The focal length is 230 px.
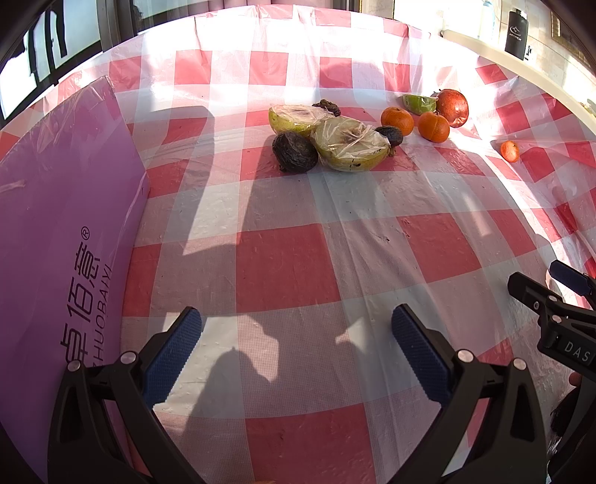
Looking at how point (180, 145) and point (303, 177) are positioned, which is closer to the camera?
point (303, 177)

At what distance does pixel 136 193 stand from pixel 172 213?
3.7 cm

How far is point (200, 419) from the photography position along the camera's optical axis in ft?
0.269

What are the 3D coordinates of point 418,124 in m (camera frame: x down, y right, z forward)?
(-0.158, 0.159, 0.241)

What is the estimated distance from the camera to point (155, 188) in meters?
0.186

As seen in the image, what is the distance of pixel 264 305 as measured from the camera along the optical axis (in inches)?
4.76

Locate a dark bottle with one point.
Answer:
(516, 33)

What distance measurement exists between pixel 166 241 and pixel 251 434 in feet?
0.446

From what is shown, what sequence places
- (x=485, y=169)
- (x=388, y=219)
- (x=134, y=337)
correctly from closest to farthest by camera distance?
1. (x=134, y=337)
2. (x=388, y=219)
3. (x=485, y=169)

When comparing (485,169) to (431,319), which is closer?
(431,319)

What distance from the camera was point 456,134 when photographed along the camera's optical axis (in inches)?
10.77

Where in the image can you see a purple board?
[56,238]

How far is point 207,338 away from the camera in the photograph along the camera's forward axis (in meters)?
0.109

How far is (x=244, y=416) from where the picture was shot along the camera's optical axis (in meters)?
0.085

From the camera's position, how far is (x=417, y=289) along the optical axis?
124 mm

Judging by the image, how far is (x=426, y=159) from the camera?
21.2 centimetres

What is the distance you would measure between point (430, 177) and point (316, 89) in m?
0.234

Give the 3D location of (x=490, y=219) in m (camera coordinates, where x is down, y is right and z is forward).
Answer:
(-0.025, 0.184, 0.161)
